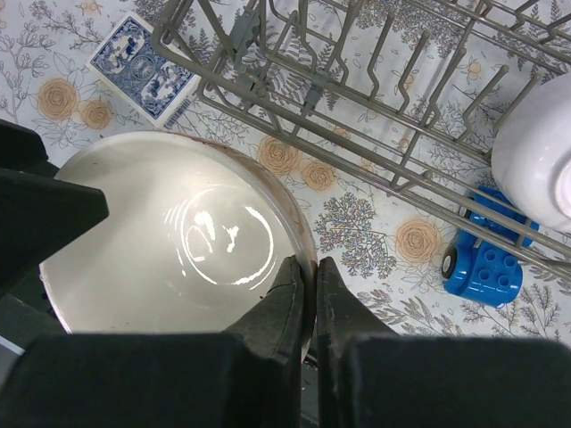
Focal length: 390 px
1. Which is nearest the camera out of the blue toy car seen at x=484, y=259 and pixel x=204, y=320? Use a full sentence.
Looking at the blue toy car seen at x=484, y=259 and pixel x=204, y=320, the camera sits closer to pixel x=204, y=320.
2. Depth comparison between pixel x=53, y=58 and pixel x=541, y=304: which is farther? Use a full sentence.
Of pixel x=53, y=58 and pixel x=541, y=304, the one with the larger depth is pixel x=53, y=58.
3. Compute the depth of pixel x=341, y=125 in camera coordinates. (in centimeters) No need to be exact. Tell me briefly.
The picture puts pixel x=341, y=125 at a depth of 31 cm.
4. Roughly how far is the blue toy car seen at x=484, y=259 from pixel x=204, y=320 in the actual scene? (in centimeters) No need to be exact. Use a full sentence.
The vector from the blue toy car seen at x=484, y=259 to pixel x=204, y=320 has a length of 22 cm.
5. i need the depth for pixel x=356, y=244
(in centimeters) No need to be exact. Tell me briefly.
The distance between the lens and pixel x=356, y=244 is 34 cm.
